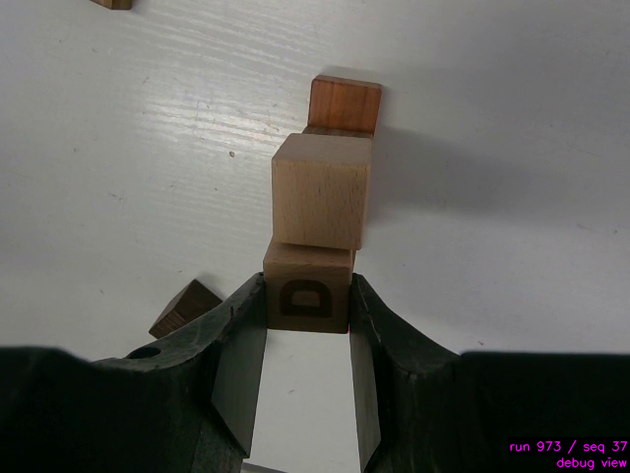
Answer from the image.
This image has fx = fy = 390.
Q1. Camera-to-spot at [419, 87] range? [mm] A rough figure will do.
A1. 170

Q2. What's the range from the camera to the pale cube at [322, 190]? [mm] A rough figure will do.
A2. 120

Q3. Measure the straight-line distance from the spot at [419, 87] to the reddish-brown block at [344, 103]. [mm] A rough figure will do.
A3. 36

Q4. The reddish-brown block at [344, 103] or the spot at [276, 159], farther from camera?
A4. reddish-brown block at [344, 103]

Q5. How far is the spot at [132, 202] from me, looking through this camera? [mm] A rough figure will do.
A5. 220

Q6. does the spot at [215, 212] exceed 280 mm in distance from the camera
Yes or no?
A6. No.

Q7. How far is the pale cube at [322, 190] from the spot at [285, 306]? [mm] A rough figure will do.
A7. 45

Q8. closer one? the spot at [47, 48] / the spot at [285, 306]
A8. spot at [285, 306]

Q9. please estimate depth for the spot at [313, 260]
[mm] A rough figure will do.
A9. 130

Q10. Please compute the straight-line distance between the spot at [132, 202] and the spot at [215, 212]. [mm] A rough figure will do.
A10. 49

